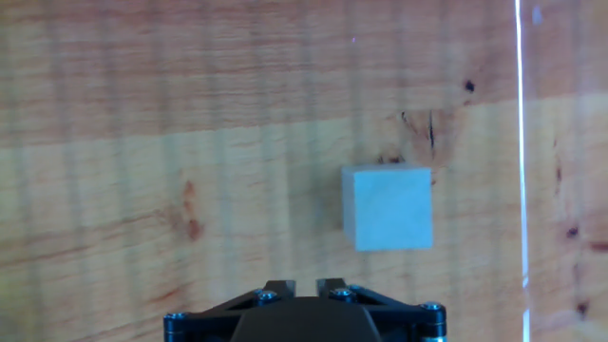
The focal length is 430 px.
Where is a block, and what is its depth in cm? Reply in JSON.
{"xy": [387, 209], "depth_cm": 31.9}
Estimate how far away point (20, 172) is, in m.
0.350
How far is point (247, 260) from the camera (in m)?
0.375
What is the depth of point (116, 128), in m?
0.354
